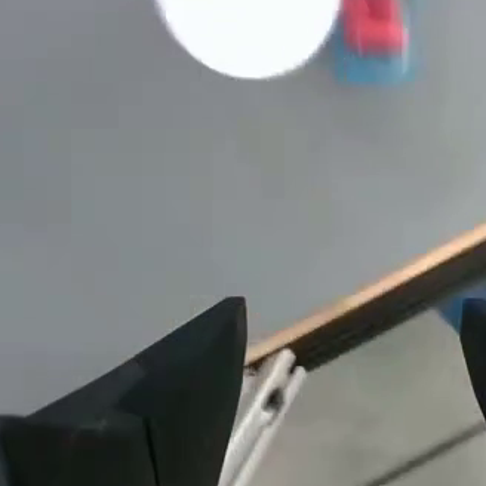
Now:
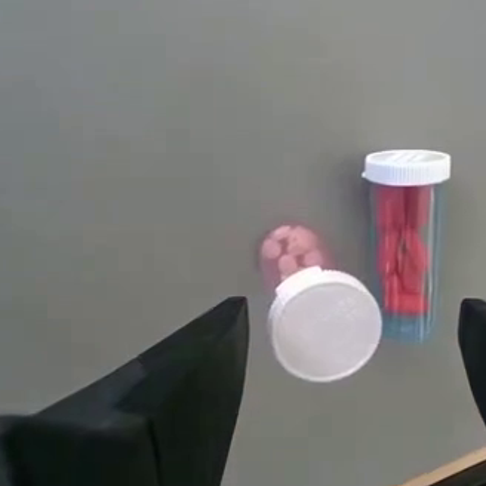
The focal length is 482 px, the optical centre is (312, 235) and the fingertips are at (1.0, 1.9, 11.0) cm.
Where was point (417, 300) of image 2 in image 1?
[389, 25]
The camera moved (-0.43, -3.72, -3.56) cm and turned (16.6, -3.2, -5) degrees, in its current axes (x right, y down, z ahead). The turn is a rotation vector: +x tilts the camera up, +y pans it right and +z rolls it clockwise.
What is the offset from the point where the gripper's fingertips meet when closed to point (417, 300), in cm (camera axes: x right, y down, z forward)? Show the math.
Match in image 1: (389, 25)
Lens distortion: small
Without the rotation = (389, 25) rotated by (-16.6, 3.2, 5) degrees = (421, 183)
Shift in y = 183 - 300 = -117 px
Pixels from centre = 183 - 235 = -52 px
Depth = (focal length * move down - pixels from centre * move ahead) / shift = (482 * (-3.72) - (-52) * (-3.56)) / (-117) = (-1793.04 - 185.12) / (-117) = -1978.16 / (-117) = 16.9 cm
Right of the camera = (x - centre x) * depth / focal length = (417 - 312) * 16.9 / 482 = 3.7 cm
Down from the camera = (y - centre y) * depth / focal length = (300 - 235) * 16.9 / 482 = 2.3 cm
From the fingertips = (right, down, depth) - fingertips = (3.7, 2.3, 16.9) - (1.0, 1.9, 11.0) = (2.7, 0.4, 5.9) cm
Between the fingers? no
